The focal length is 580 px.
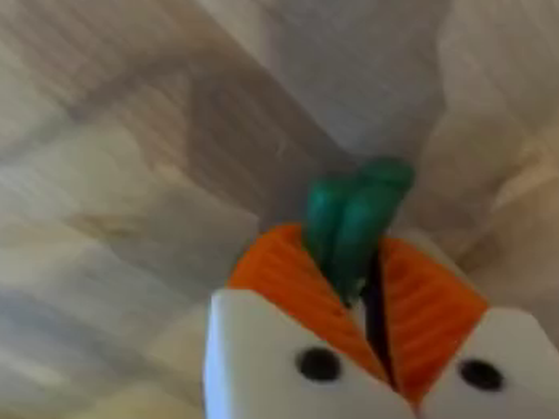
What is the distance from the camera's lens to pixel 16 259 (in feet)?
0.69

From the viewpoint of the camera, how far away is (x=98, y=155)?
0.592 feet

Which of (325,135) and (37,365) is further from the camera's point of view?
(37,365)

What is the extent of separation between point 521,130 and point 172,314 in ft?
0.49

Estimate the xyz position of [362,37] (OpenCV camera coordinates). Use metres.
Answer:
(0.022, -0.046, 0.163)

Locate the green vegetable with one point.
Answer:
(356,219)

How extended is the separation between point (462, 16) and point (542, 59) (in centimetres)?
3.0

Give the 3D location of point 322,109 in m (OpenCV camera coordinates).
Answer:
(0.012, -0.030, 0.179)

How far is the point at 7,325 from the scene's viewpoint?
0.792 ft

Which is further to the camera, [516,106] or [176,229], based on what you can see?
[176,229]

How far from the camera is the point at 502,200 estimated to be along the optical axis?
0.716 feet

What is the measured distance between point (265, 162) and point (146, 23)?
60 mm

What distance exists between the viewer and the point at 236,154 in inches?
7.36

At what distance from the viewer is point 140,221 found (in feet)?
0.67

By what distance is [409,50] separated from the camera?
168 mm

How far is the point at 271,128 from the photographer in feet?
0.59

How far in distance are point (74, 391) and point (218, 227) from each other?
0.474 ft

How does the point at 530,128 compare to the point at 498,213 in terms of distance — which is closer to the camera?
the point at 530,128
